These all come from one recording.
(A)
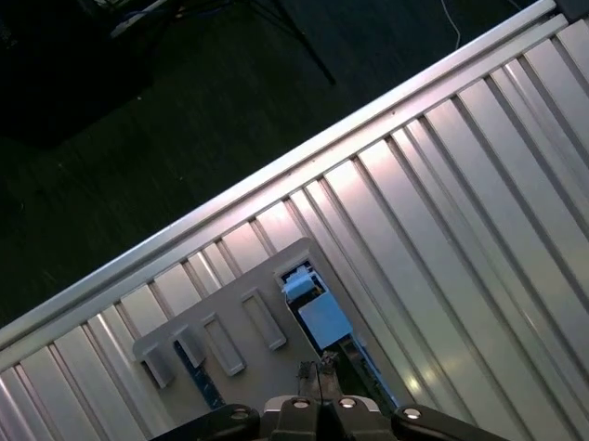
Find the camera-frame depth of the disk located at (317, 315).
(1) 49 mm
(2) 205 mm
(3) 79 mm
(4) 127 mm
2
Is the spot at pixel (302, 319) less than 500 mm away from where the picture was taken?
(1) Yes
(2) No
1
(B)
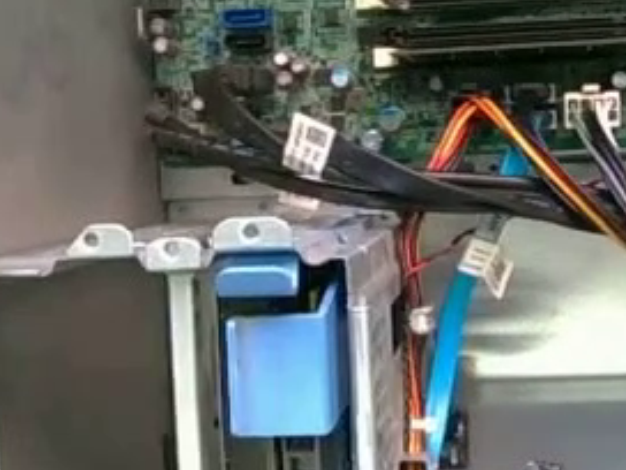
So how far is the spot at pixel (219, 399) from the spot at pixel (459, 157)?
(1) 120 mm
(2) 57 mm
1
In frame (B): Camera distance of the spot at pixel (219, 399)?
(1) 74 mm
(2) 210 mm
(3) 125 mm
2
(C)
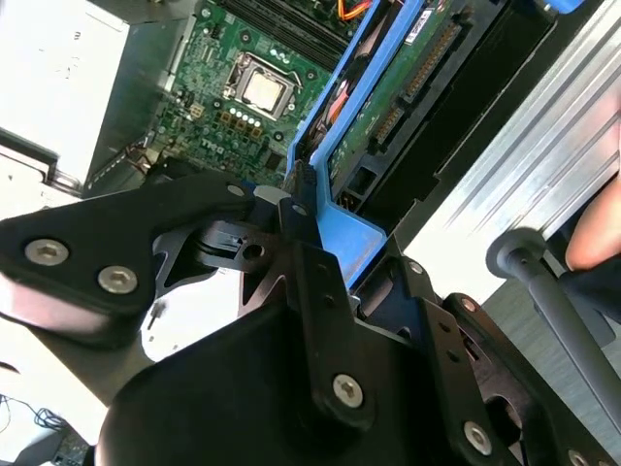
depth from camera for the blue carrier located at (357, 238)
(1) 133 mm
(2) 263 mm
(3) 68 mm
1
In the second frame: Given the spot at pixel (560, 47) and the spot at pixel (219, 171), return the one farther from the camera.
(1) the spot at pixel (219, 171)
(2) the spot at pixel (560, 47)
1
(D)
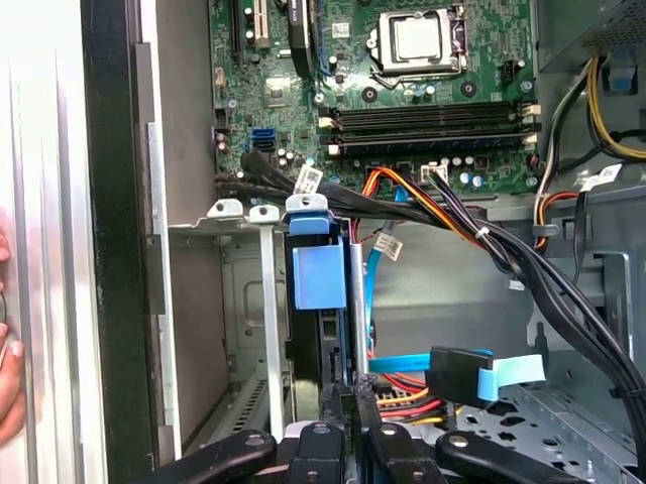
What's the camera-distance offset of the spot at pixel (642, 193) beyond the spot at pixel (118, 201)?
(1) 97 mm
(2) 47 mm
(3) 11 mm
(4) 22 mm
2
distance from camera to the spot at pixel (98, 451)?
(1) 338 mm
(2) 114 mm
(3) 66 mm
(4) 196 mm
1
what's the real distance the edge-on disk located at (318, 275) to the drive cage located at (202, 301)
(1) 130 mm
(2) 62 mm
1
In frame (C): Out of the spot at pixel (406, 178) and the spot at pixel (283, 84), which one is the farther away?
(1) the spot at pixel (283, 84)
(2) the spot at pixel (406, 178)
1
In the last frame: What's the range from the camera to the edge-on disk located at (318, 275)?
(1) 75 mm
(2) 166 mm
2
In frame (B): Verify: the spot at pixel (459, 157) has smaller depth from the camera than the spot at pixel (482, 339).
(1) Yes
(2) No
1
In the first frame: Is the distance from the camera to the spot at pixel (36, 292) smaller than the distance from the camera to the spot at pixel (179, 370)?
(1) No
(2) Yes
1
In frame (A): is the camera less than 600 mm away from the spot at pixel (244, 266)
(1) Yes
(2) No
1
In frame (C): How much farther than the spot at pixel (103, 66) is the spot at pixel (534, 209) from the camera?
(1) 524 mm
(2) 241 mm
2
